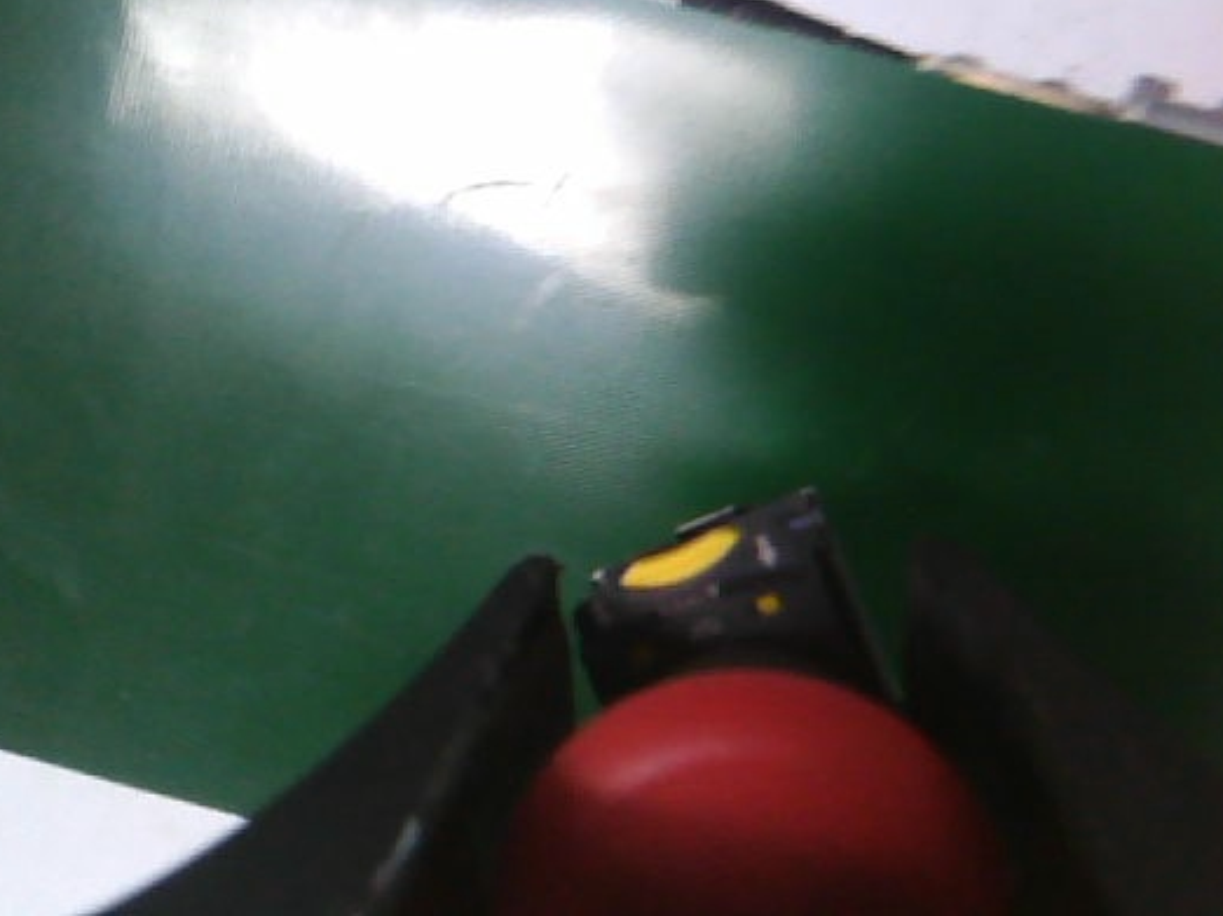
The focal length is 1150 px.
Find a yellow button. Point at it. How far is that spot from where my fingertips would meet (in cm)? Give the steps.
Where the fingertips would meet: at (755, 643), depth: about 11.7 cm
Yellow button: at (689, 558), depth: about 10.7 cm
Forward = object depth - fingertip depth = 10.7 - 11.7 = -1.0 cm
Right of the fingertips: about -0.6 cm
Down from the fingertips: about -1.0 cm
Distance = sqrt(forward^2 + right^2 + down^2) = sqrt((-1.0)^2 + (-0.6)^2 + (-1.0)^2) = 1.5 cm
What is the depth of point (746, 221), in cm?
18.8
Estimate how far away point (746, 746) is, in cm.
7.9
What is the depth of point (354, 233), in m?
0.190
